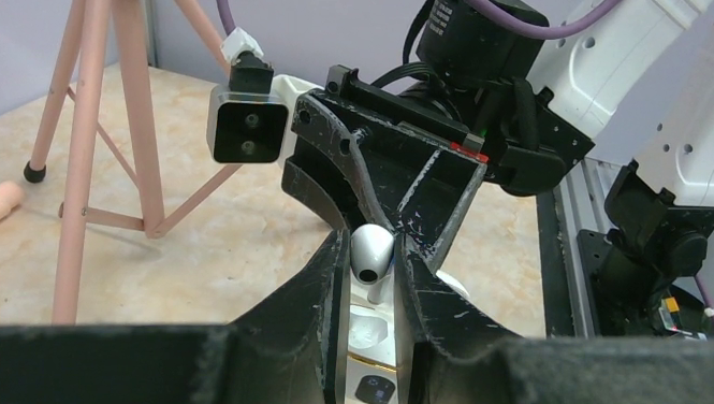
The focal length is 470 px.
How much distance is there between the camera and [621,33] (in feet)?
0.919

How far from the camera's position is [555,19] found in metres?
0.642

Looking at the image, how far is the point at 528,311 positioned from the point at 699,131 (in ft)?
0.725

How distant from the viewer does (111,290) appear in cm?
41.6

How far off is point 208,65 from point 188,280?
1.696 feet

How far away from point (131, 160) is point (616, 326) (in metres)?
0.572

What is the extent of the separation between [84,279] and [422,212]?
14.11 inches

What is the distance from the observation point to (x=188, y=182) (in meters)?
0.553

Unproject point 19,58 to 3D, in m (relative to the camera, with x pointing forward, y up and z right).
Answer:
(0.617, 0.191, -0.449)

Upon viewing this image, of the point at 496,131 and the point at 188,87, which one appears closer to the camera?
the point at 496,131

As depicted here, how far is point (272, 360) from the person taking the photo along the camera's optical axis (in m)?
0.051

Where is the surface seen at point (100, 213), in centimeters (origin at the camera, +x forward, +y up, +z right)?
(35.3, -0.8, -19.3)

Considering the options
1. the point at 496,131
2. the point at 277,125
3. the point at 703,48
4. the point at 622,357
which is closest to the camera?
the point at 622,357

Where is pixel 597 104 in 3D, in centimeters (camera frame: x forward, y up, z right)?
(30.0, 6.5, 16.0)

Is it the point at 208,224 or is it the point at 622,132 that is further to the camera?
the point at 622,132

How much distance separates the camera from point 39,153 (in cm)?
47.8

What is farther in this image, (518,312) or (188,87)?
(188,87)

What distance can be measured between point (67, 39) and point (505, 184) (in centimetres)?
35.1

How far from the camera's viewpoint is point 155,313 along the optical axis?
0.404 metres

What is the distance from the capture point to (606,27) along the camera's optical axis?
0.919ft

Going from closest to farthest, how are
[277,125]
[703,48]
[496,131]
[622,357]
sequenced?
[622,357] → [277,125] → [496,131] → [703,48]

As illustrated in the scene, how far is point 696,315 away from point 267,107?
19.92 inches

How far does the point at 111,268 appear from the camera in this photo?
0.436 metres
